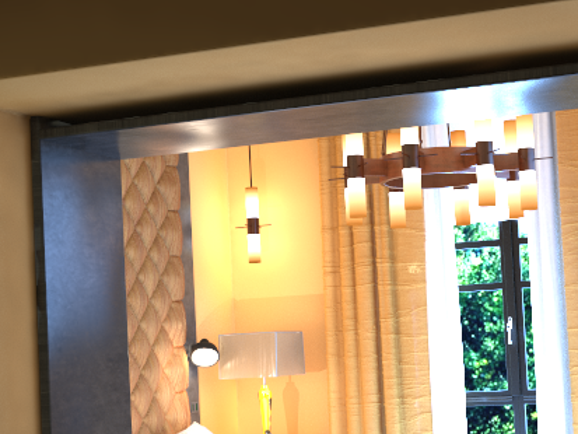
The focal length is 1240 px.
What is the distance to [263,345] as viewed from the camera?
815 centimetres

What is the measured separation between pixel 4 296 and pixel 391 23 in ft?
5.81

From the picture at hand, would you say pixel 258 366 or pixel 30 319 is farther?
pixel 258 366

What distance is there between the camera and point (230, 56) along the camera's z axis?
392 cm

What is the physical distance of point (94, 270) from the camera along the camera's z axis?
4957 mm

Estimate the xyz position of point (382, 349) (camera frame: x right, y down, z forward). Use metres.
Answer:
(0.63, 0.89, 8.33)

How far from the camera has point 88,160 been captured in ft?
16.4

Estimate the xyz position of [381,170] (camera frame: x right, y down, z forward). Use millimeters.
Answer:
(477, -240, 6396)

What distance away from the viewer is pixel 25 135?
4.68 meters

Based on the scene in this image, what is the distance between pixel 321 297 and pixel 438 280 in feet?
3.01

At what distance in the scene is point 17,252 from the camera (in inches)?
180

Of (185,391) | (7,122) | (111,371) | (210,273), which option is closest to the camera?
(7,122)

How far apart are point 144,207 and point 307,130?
3244 mm

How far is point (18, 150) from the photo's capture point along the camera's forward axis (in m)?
4.63

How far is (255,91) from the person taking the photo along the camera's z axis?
14.5ft

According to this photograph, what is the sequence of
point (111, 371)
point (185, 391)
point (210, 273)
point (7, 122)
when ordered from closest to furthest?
point (7, 122) → point (111, 371) → point (185, 391) → point (210, 273)

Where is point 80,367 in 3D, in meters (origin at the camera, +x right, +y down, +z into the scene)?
(-0.80, 0.58, 4.79)

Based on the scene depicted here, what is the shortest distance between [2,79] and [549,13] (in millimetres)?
1766

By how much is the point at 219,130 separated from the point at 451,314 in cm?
399

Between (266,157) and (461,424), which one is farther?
(266,157)

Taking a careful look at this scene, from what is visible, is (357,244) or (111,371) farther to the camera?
(357,244)

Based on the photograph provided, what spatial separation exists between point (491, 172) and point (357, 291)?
2.54m

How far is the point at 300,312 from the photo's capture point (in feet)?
28.9
